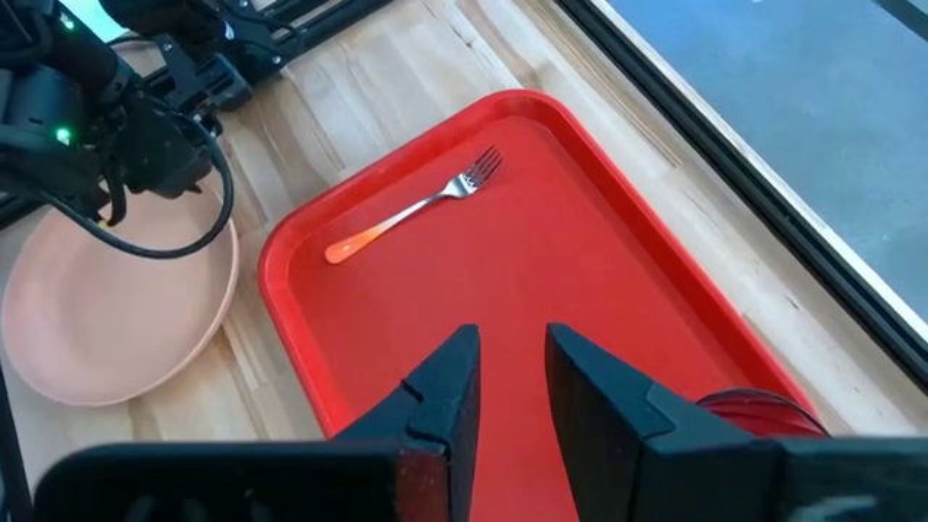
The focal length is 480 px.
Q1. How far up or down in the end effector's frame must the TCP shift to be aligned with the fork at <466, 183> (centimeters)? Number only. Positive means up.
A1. -4.0

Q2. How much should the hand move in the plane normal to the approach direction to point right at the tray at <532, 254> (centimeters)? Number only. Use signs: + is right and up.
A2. 4.6, -9.8

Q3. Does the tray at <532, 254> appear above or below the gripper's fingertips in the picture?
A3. above

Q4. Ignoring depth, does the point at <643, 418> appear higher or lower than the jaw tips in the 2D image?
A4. lower

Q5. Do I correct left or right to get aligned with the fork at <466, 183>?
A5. left

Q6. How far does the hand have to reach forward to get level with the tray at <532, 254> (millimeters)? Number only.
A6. 333

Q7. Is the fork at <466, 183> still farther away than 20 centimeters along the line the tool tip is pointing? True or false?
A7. true

